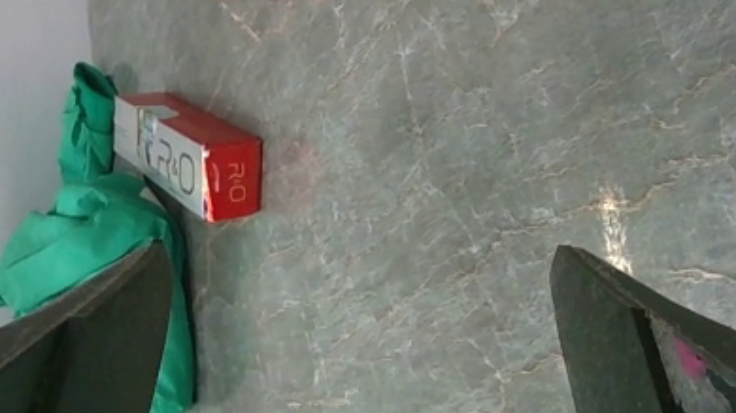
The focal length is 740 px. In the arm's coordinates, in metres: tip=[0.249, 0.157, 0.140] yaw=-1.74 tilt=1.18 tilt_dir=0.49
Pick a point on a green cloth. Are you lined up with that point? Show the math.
Green cloth: at (102, 219)
Going straight down, the gripper lands at: (718, 215)
Offset right in the image ≈ -0.439 m
Offset up in the image ≈ -0.041 m
Image right, in the arm's axes = (cos(yaw), sin(yaw)) = (cos(-1.74), sin(-1.74)) = (-0.168, -0.986)
Image up, in the arm's axes = (-sin(yaw), cos(yaw)) = (0.986, -0.168)
Move = offset right × image right + offset up × image up = -0.439 × (-0.168, -0.986) + (-0.041) × (0.986, -0.168) = (0.033, 0.440) m
New position = tip + move = (0.249, 0.157) + (0.033, 0.440) = (0.282, 0.597) m
Distance to move = √(0.033² + 0.440²) = 0.441 m
Lined up (within 0.02 m)? 0.441 ≥ 0.02, so no
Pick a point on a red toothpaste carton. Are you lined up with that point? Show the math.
Red toothpaste carton: at (199, 157)
Going straight down, the gripper lands at: (718, 215)
Offset right in the image ≈ -0.308 m
Offset up in the image ≈ 0.009 m
Image right, in the arm's axes = (cos(yaw), sin(yaw)) = (cos(-1.74), sin(-1.74)) = (-0.168, -0.986)
Image up, in the arm's axes = (-sin(yaw), cos(yaw)) = (0.986, -0.168)
Move = offset right × image right + offset up × image up = -0.308 × (-0.168, -0.986) + 0.009 × (0.986, -0.168) = (0.061, 0.302) m
New position = tip + move = (0.249, 0.157) + (0.061, 0.302) = (0.310, 0.459) m
Distance to move = √(0.061² + 0.302²) = 0.308 m
Lined up (within 0.02 m)? 0.308 ≥ 0.02, so no
